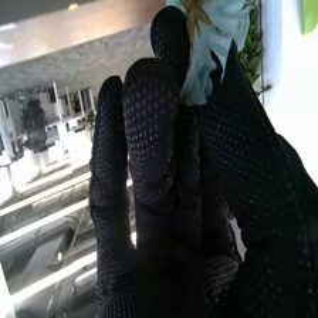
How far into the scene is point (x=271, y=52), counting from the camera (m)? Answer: 2.43 metres.
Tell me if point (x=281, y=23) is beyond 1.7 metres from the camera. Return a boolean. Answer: True
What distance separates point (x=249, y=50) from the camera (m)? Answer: 2.48 metres.
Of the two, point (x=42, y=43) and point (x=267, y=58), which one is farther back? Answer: Point (x=267, y=58).
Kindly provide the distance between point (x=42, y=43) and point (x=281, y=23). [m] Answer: 2.90 metres.
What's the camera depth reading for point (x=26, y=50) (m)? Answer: 0.31 metres.
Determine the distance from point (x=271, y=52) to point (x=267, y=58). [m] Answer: 0.08 metres.
